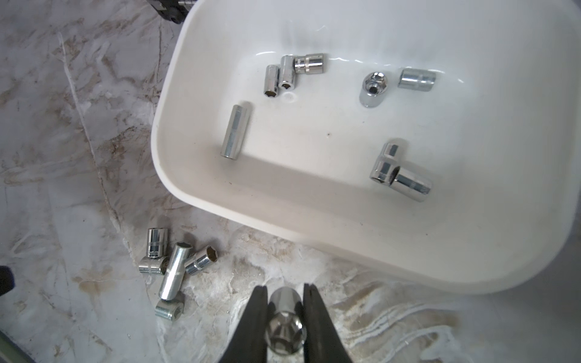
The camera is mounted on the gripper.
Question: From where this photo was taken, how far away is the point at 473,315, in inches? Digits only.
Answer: 5.9

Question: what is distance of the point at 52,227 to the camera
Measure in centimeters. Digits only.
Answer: 25.4

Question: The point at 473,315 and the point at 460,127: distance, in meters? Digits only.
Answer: 0.133

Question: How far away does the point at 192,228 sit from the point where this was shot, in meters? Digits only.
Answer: 0.211

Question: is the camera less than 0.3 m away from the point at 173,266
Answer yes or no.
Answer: Yes.

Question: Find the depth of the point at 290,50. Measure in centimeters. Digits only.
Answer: 20.3

